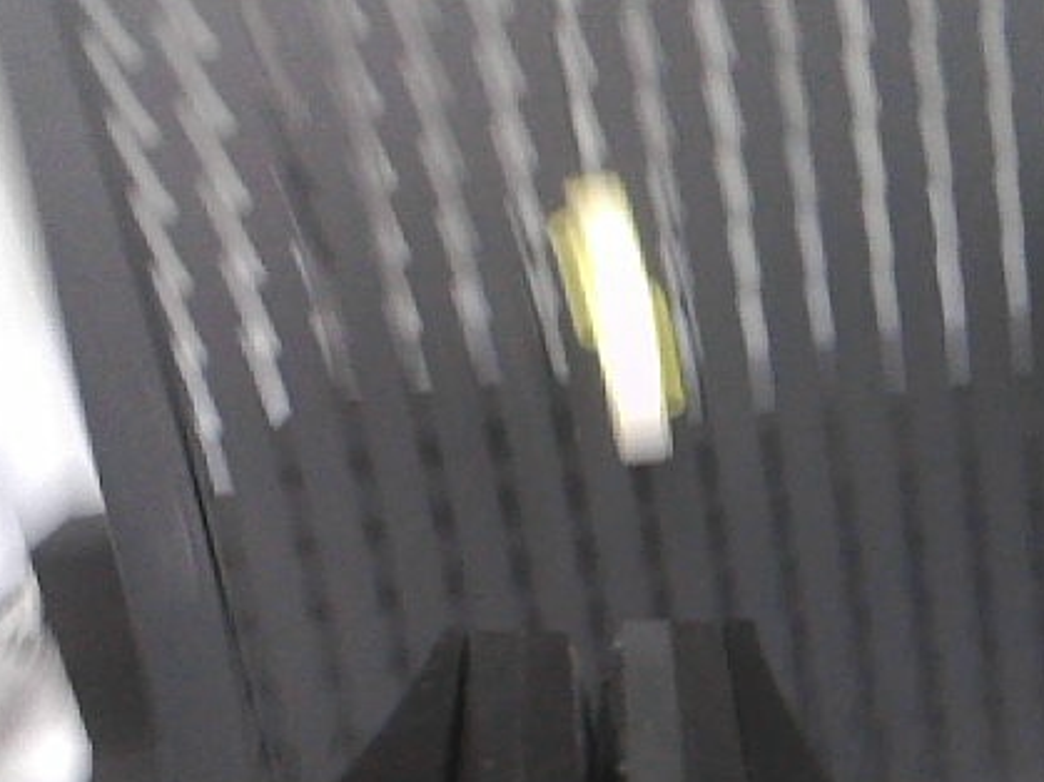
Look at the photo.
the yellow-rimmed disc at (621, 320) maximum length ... 68 mm
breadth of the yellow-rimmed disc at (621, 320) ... 22 mm
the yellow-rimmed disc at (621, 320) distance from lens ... 277 mm
